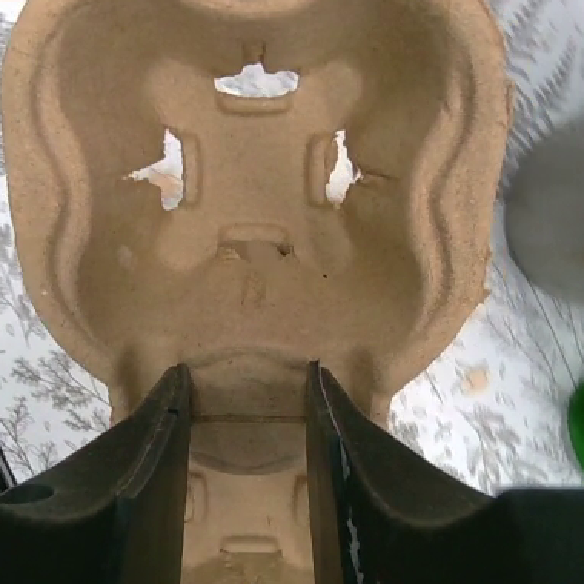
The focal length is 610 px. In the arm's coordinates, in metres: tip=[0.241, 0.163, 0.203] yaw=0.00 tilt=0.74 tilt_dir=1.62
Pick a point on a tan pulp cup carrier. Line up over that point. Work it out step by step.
Tan pulp cup carrier: pixel (251, 282)
Spot straight below the gripper: (270, 292)
Error right in the picture ≈ -0.002 m
Error up in the picture ≈ 0.022 m
Picture right, in the arm's axes = (cos(yaw), sin(yaw)) = (cos(0.00), sin(0.00)) = (1.000, 0.000)
Picture up, in the arm's axes = (-sin(yaw), cos(yaw)) = (0.000, 1.000)
Move = error right * picture right + error up * picture up = -0.002 * (1.000, 0.000) + 0.022 * (0.000, 1.000) = (-0.002, 0.022) m
New position = tip + move = (0.241, 0.163) + (-0.002, 0.022) = (0.239, 0.185) m
Length of the move = sqrt((-0.002)^2 + 0.022^2) = 0.022 m
Lined up already (within 0.02 m)? 0.022 >= 0.02, so no
